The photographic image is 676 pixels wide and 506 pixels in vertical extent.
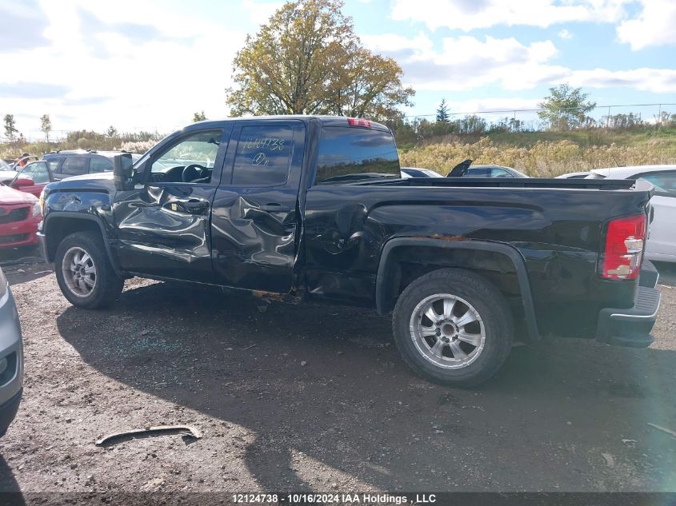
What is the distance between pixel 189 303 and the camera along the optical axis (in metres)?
6.18

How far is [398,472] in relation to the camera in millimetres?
2988

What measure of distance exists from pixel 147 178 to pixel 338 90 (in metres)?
32.3

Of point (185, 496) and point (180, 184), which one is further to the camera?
point (180, 184)

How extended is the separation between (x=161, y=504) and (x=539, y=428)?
2261 millimetres

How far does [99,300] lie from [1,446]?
258 centimetres

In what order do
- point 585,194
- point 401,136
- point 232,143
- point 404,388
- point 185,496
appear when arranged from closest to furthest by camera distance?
point 185,496
point 585,194
point 404,388
point 232,143
point 401,136

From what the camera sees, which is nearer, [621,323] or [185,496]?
[185,496]

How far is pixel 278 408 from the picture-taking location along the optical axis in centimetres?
373

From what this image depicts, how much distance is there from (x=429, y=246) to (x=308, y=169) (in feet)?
4.01

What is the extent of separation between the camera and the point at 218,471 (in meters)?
3.02

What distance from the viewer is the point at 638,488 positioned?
112 inches

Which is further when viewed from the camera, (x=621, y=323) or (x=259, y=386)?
(x=259, y=386)

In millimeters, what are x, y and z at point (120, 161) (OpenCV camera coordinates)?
(-2055, -861, 5215)

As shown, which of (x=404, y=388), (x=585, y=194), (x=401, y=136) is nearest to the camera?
(x=585, y=194)

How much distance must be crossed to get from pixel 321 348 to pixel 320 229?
1165 millimetres

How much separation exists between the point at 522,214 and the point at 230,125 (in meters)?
2.68

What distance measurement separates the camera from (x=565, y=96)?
180 feet

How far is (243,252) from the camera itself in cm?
468

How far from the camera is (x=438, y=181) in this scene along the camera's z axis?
526 centimetres

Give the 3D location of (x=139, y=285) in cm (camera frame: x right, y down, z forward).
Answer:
(-253, 42, 703)

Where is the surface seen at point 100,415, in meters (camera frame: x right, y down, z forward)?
(-1.57, 1.07, 3.65)

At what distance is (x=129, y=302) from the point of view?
621cm
